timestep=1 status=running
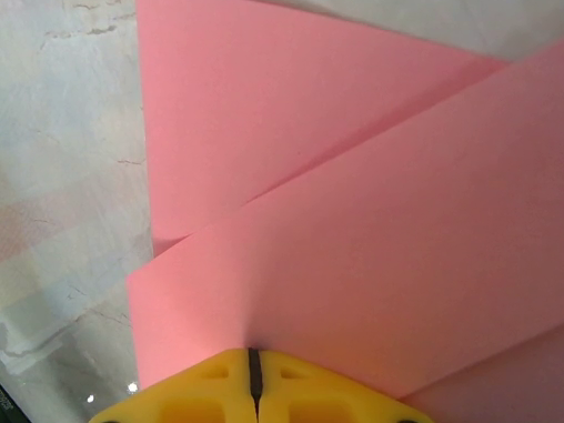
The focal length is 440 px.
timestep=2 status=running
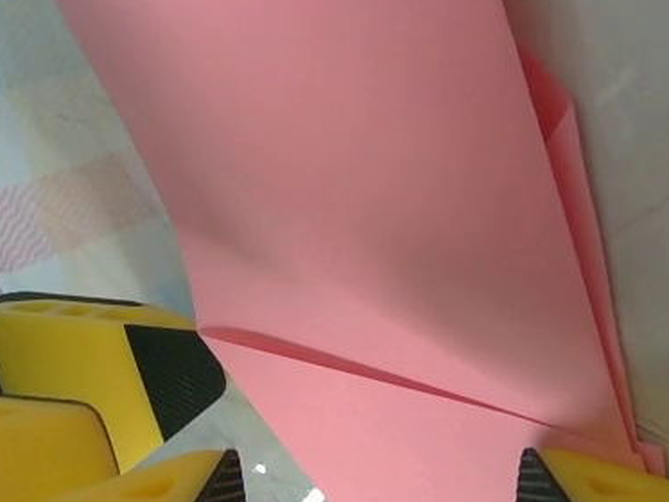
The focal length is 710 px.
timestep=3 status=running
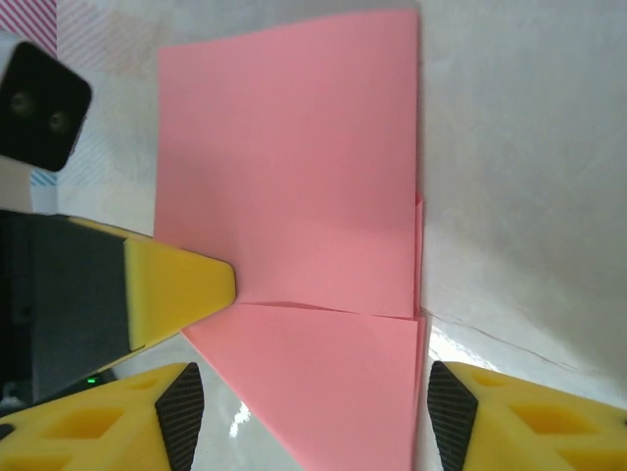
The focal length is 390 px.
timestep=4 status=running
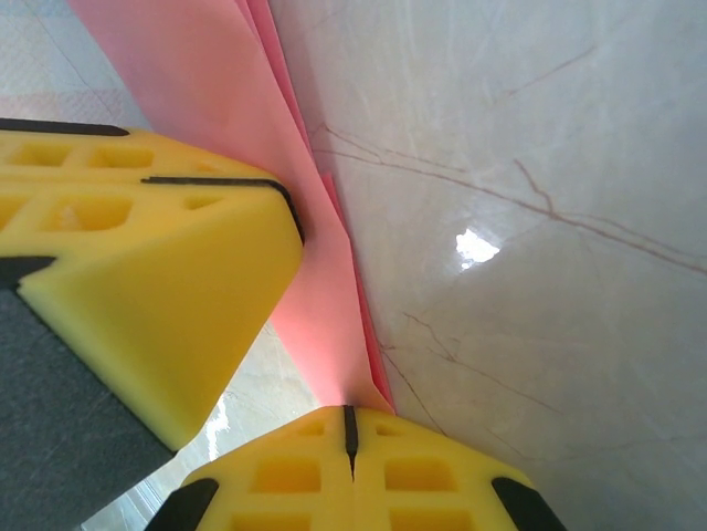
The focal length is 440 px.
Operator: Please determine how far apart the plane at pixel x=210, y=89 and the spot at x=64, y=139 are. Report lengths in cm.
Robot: 2.7 cm.
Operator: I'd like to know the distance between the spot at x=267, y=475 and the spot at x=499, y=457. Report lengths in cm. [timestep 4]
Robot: 3.8 cm.
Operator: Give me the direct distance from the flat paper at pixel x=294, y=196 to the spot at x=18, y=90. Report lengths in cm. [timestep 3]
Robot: 10.5 cm.
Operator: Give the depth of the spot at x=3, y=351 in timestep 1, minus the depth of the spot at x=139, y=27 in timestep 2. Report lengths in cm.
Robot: 15.4 cm.
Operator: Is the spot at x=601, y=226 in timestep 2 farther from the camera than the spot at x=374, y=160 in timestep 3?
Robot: No.
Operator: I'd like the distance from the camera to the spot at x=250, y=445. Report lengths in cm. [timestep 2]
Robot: 20.0 cm.
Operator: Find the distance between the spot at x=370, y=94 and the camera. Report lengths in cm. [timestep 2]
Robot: 9.4 cm.
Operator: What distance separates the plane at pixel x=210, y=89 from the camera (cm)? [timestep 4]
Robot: 7.9 cm.
